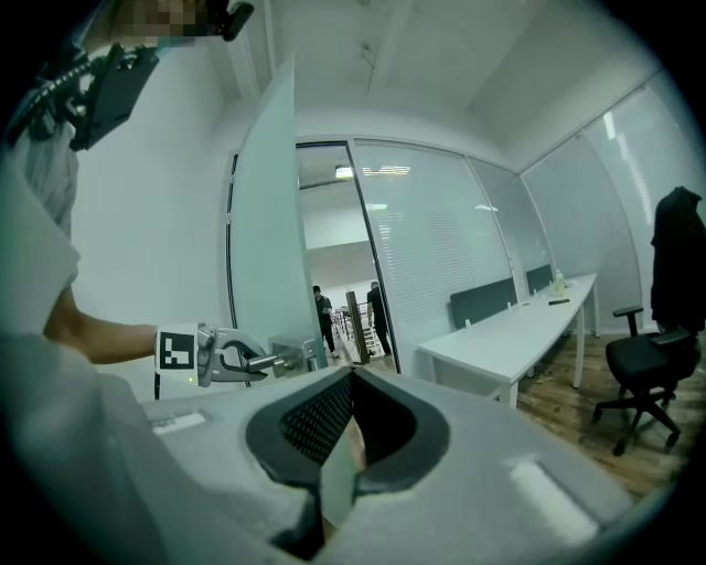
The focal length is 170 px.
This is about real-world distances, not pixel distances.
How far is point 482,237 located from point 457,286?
51.6cm

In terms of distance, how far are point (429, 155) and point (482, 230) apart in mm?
776

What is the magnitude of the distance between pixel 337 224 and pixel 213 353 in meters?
2.661

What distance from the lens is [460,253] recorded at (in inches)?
40.84

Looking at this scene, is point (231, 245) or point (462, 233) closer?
point (231, 245)

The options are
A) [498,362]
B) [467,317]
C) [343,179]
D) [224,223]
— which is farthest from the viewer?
[343,179]

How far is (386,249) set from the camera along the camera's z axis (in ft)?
3.077

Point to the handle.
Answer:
(280, 356)

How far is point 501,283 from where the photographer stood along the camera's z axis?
1.012 meters

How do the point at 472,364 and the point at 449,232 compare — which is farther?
the point at 449,232

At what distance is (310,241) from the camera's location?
2.559 metres

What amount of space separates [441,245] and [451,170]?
0.789 m

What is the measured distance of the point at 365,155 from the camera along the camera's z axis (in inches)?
40.49

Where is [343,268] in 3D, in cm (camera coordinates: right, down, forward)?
(-19.5, -21.1, 296.0)

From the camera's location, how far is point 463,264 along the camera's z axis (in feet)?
3.376

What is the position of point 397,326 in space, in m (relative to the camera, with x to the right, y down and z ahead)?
(0.237, 0.251, 0.877)

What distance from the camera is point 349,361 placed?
2.656m

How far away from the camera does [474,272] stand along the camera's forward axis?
1.038 meters
